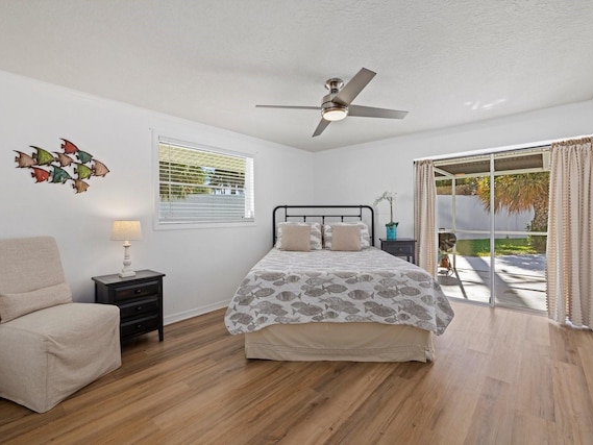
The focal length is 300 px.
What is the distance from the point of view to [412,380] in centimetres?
225

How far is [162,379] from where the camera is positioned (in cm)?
232

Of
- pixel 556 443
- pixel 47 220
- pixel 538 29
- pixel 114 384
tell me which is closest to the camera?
pixel 556 443

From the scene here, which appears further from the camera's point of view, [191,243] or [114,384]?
[191,243]

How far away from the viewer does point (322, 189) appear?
554 centimetres

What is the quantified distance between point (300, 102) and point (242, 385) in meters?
2.66

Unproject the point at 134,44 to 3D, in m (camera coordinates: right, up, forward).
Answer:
(-1.11, 1.23, 2.05)

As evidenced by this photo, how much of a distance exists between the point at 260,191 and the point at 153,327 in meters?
2.43

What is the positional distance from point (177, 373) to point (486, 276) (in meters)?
4.27

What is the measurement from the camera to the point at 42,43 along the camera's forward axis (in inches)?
80.5

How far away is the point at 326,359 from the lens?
102 inches

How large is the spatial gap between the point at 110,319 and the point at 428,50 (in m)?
3.20

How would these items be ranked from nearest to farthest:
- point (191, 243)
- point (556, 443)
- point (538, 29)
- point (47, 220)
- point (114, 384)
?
point (556, 443)
point (538, 29)
point (114, 384)
point (47, 220)
point (191, 243)

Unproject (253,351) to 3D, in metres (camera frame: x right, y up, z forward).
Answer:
(-0.38, -1.14, 2.62)

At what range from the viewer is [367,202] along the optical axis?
4.97m

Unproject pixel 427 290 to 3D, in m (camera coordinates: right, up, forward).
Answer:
(1.12, -0.58, 2.52)

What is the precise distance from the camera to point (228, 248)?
4205 millimetres

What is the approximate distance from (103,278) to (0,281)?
0.76m

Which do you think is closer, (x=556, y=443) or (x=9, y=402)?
(x=556, y=443)

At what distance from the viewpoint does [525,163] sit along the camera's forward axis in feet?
12.5

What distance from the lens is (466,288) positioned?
14.4 ft

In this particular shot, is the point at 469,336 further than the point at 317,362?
Yes

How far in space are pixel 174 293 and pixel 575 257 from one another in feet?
14.9
